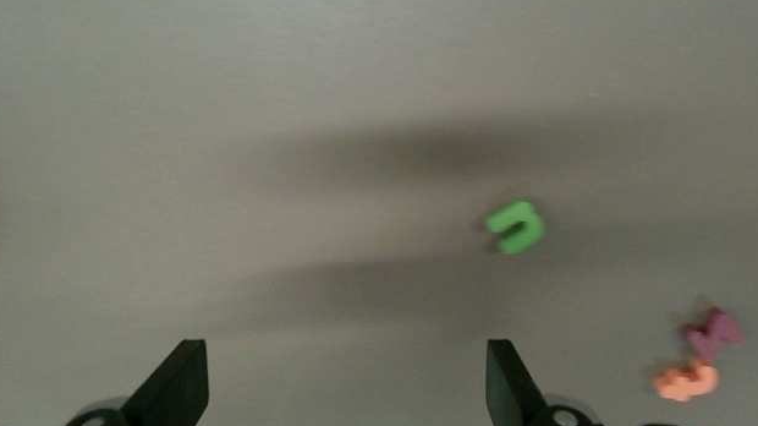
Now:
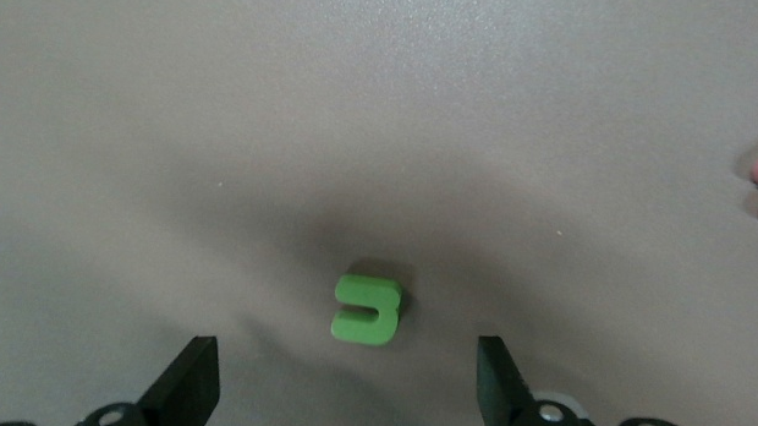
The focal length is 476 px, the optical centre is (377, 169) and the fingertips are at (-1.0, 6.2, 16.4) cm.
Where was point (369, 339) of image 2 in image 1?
[531, 241]
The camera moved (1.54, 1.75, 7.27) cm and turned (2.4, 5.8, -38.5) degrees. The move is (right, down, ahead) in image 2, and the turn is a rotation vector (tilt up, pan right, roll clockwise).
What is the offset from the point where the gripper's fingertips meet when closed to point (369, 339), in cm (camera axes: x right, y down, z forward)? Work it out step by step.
Same point in image 1: (531, 241)
Lens distortion: small
Without the rotation = (531, 241) rotated by (-2.4, -5.8, 38.5) degrees = (401, 323)
Shift in x = 401 - 369 = 32 px
Pixels from centre = 401 - 377 = 24 px
Depth = (focal length * move right - pixels from centre * move ahead) / shift = (476 * 1.54 - 24 * 7.27) / 32 = (733.04 - 174.48) / 32 = 558.56 / 32 = 17.5 cm
Right of the camera = (x - centre x) * depth / focal length = (369 - 377) * 17.5 / 476 = -0.3 cm
Down from the camera = (y - centre y) * depth / focal length = (339 - 169) * 17.5 / 476 = 6.2 cm
Offset = (right, down, depth) - fingertips = (-0.3, 6.2, 17.5) - (-1.0, 6.2, 16.4) = (0.7, 0.0, 1.1) cm
Between the fingers? maybe
